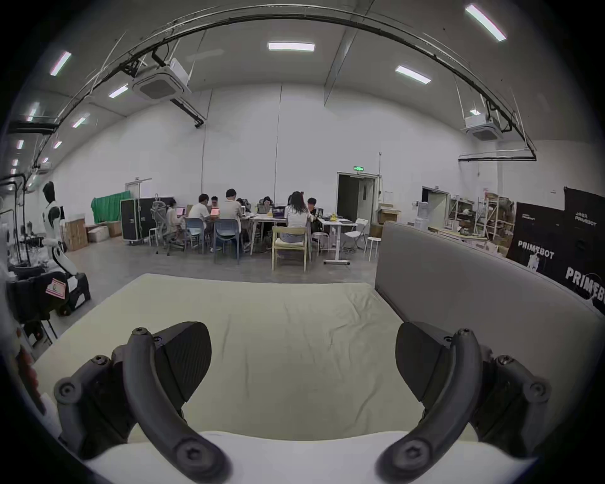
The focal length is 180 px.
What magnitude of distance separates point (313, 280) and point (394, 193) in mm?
5511

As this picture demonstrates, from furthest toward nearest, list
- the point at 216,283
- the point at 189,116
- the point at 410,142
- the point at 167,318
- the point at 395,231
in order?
the point at 410,142, the point at 189,116, the point at 216,283, the point at 395,231, the point at 167,318

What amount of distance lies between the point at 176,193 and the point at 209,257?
13.249ft

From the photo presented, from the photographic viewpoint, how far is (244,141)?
526.9 centimetres

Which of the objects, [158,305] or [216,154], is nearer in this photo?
[158,305]

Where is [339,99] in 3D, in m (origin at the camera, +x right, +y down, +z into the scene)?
(1.352, -5.259, 5.136)

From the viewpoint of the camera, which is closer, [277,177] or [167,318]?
[167,318]

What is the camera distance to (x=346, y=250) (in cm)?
434.5

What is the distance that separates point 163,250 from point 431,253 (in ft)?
16.003

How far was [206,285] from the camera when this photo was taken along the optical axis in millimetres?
1206

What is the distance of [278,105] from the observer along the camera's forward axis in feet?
16.551

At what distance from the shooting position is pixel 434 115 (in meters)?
5.293

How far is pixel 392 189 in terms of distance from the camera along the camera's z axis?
241.47 inches

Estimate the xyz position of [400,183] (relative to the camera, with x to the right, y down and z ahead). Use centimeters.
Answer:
(385.3, -231.3, 610.3)

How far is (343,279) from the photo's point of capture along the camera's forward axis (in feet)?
8.699

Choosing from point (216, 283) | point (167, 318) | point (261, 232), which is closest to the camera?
point (167, 318)

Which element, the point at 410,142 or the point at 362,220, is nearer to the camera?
the point at 362,220

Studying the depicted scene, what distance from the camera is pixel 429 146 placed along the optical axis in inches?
228.05

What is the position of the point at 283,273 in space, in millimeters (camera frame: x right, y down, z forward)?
(-293, 496, 2785)

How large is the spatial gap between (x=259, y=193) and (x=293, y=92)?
12.993 ft

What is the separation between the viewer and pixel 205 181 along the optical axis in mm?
5439

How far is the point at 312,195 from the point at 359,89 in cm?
468.0

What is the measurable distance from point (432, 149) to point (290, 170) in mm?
6362
